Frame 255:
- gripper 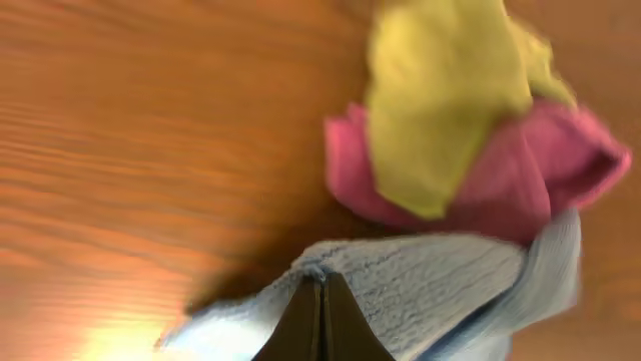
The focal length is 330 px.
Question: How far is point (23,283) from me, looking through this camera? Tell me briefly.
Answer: Approximately 24.7 cm.

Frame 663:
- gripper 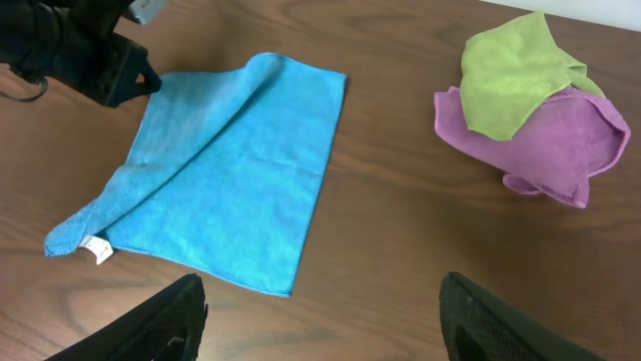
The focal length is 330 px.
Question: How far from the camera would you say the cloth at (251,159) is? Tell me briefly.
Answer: The cloth at (251,159) sits about 40.5 cm away.

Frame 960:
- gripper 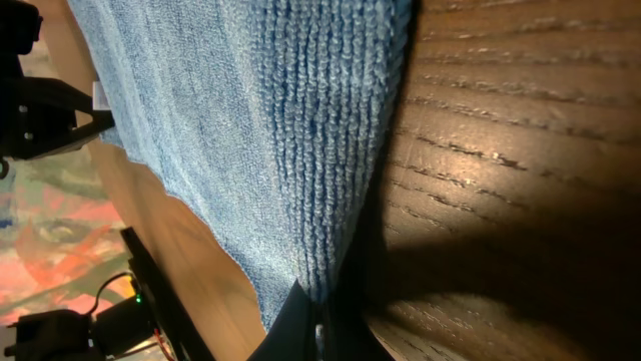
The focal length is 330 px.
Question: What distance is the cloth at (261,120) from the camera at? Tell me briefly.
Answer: Around 8.4 cm.

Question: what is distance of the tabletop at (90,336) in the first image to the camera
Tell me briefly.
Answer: Maybe 24.7 cm.

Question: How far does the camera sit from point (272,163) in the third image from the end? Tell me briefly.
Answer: About 28.0 cm from the camera.

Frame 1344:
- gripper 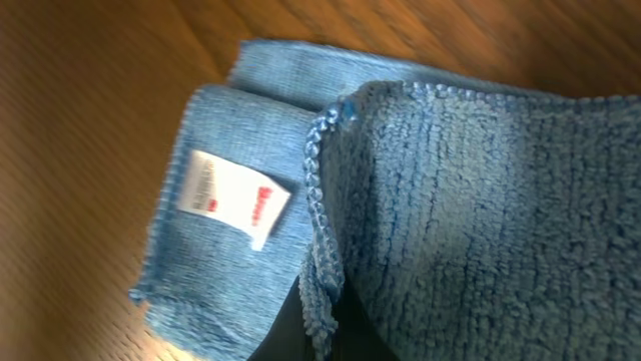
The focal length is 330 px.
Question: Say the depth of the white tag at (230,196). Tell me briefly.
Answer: Its depth is about 12.1 cm.

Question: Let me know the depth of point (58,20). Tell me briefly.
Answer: Close to 13.4 cm.

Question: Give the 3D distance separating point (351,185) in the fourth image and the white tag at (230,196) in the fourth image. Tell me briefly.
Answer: 4.5 cm

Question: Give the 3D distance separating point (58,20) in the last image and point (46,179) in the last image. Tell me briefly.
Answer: Just about 6.6 cm.

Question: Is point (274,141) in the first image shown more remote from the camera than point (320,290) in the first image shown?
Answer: Yep.

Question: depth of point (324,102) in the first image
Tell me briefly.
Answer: Depth: 29.3 cm.

